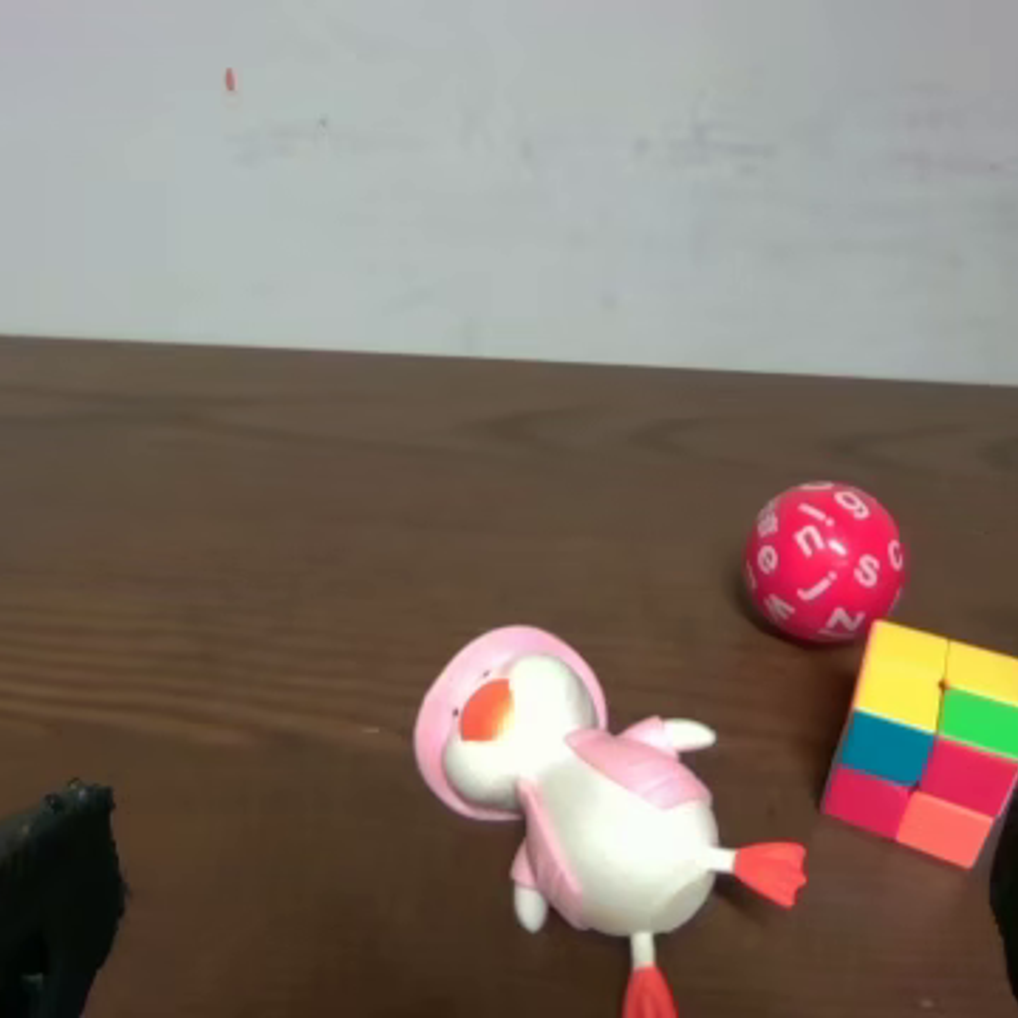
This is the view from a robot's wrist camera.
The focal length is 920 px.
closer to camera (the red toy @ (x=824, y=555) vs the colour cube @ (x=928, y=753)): The colour cube.
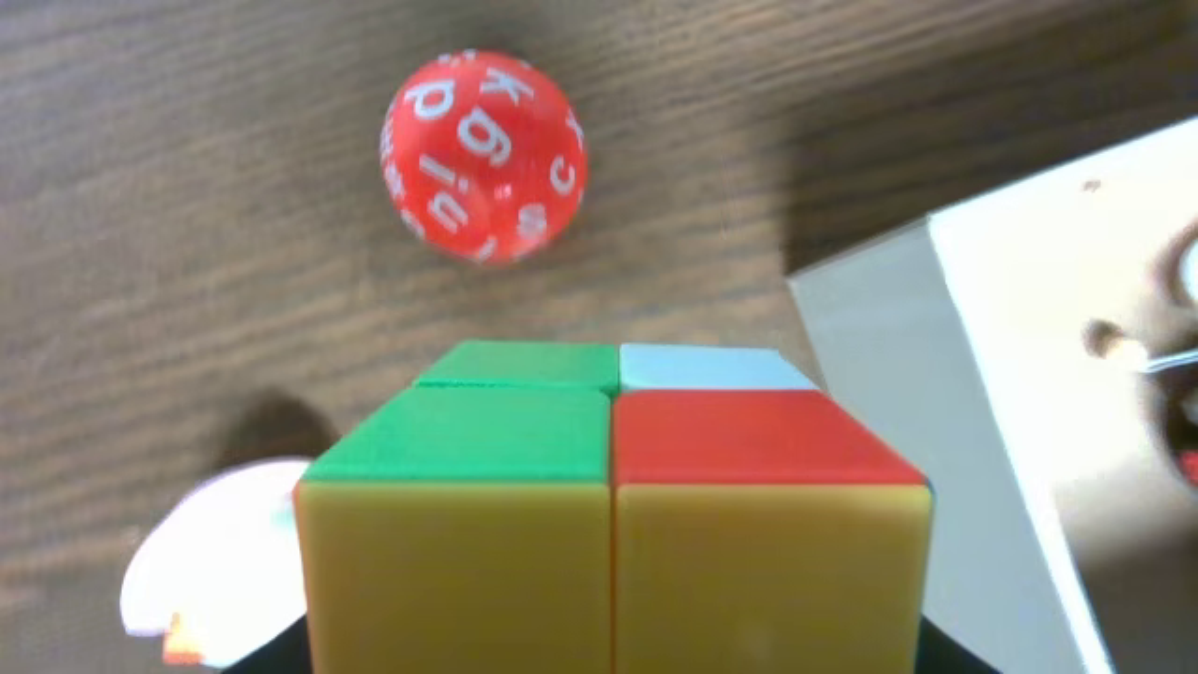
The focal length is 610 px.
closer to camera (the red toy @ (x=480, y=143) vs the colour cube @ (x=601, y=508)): The colour cube.
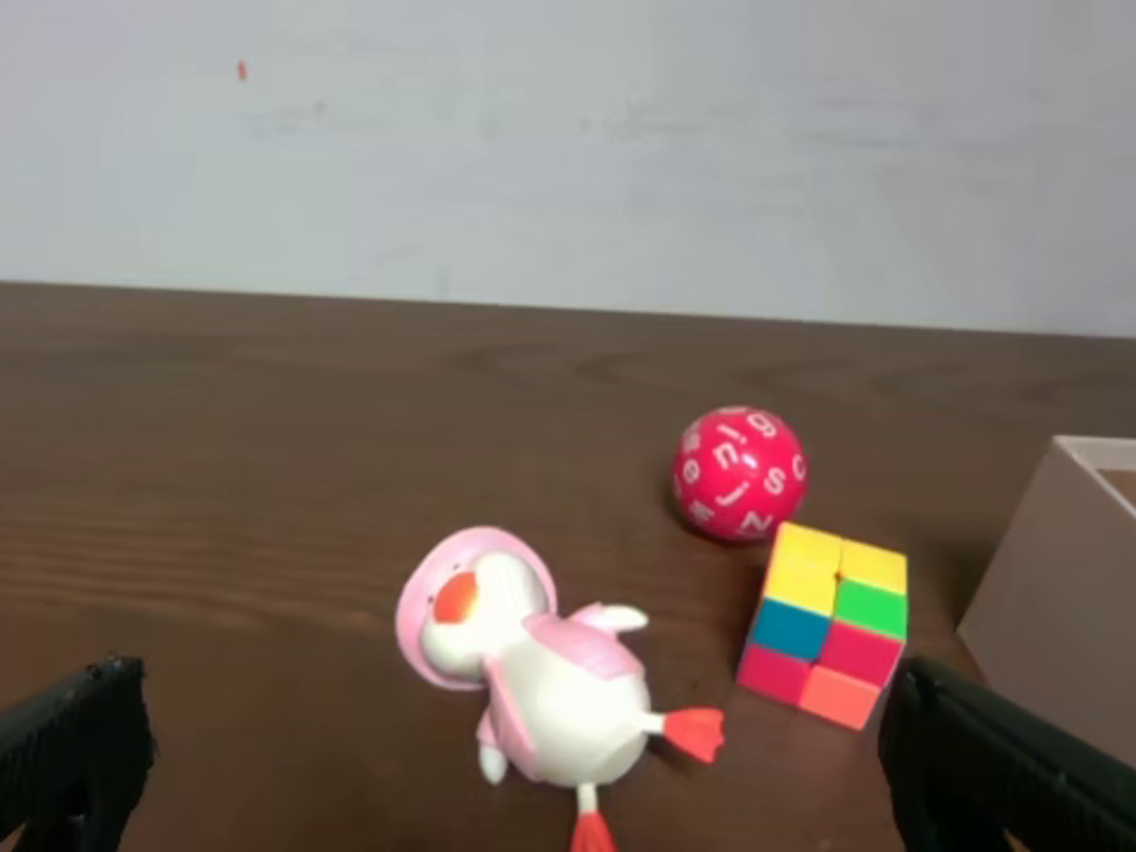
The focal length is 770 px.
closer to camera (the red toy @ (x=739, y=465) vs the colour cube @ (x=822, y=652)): The colour cube.
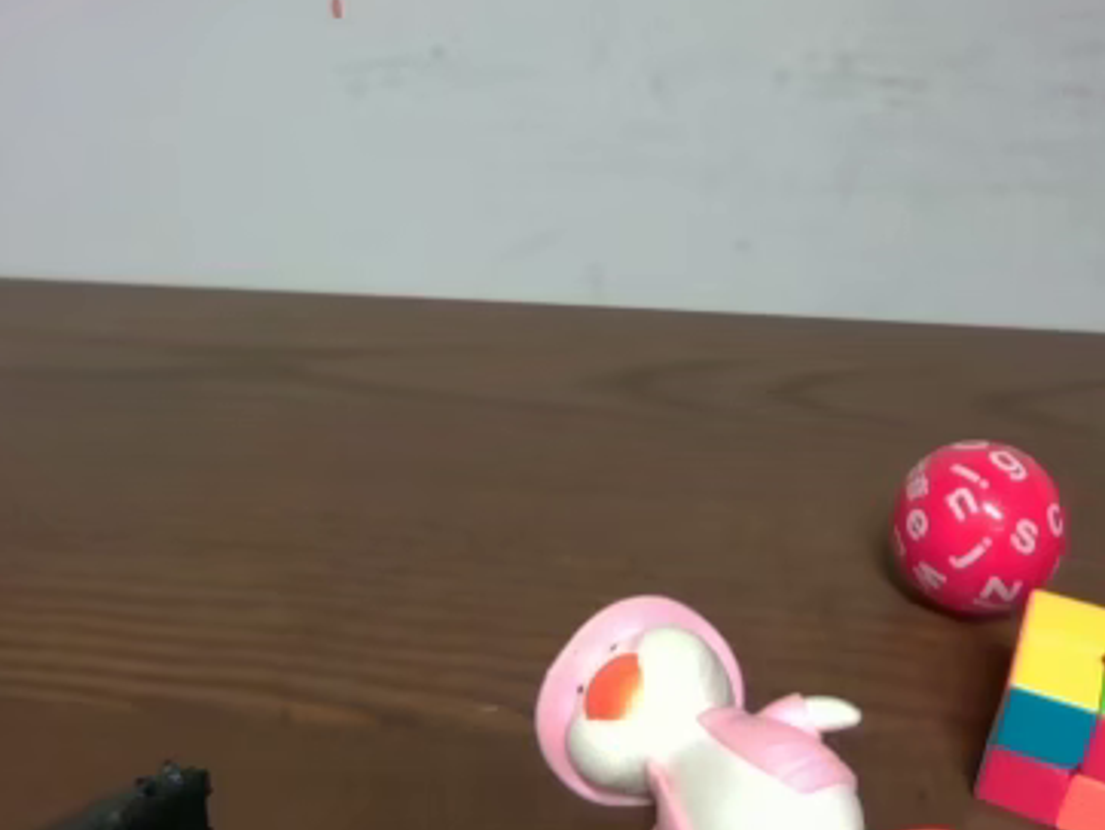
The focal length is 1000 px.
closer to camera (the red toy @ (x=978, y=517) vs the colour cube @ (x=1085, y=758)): The colour cube.
